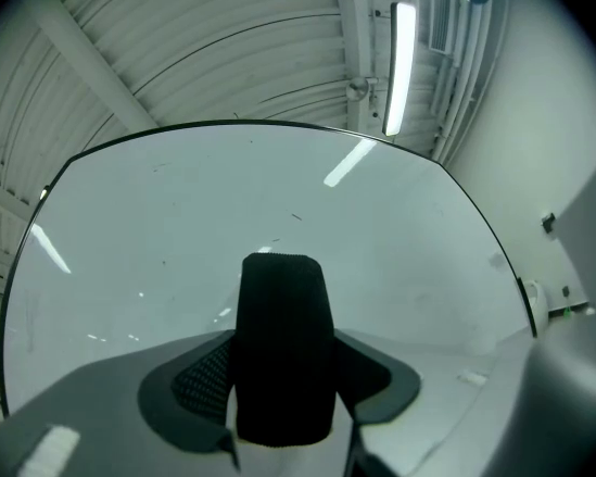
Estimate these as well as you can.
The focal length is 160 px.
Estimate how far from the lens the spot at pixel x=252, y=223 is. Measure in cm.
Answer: Maybe 13.6cm.
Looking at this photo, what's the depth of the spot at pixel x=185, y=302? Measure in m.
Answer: 0.089m, roughly.
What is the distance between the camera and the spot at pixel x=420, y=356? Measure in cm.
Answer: About 11.1cm.
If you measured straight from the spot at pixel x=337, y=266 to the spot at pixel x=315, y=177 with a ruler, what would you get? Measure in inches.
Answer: Best guess: 4.5in.
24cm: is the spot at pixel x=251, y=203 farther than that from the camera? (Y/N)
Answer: N
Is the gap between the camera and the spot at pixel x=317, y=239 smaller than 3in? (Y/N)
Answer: N
